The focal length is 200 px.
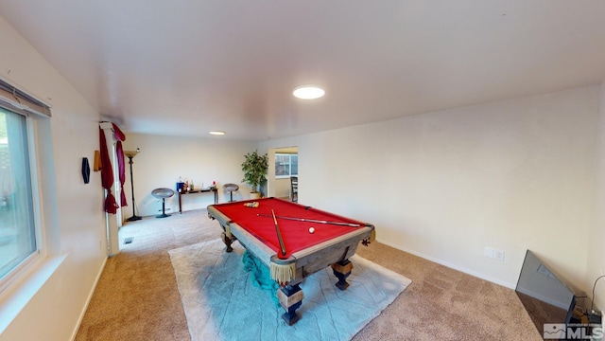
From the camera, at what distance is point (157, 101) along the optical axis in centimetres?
233

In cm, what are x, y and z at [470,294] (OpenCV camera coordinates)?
(179, 132, 217)

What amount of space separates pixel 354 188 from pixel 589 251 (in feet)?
8.68

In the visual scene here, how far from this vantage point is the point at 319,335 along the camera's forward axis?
165cm

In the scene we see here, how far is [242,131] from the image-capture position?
4504 millimetres

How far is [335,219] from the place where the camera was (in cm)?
257

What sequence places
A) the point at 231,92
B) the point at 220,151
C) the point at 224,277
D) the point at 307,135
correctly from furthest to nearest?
the point at 220,151 → the point at 307,135 → the point at 224,277 → the point at 231,92

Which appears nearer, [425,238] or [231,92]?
[231,92]

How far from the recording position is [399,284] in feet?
7.59

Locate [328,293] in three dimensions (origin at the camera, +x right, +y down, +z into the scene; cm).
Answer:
(28, 130, 217)

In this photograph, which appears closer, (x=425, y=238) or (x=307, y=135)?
(x=425, y=238)

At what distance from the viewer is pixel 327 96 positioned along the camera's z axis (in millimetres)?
2113

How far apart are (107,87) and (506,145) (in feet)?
13.6

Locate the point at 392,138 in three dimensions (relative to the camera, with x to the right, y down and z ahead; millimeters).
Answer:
(1466, -514, 3299)

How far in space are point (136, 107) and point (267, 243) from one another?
2456 millimetres

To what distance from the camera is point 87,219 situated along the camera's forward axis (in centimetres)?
210

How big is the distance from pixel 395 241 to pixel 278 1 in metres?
3.49

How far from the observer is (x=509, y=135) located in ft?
7.40

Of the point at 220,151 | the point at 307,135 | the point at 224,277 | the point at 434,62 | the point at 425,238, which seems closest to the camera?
the point at 434,62

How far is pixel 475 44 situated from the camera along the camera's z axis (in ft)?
3.87

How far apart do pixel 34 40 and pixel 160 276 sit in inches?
95.6

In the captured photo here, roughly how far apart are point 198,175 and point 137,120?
270 centimetres
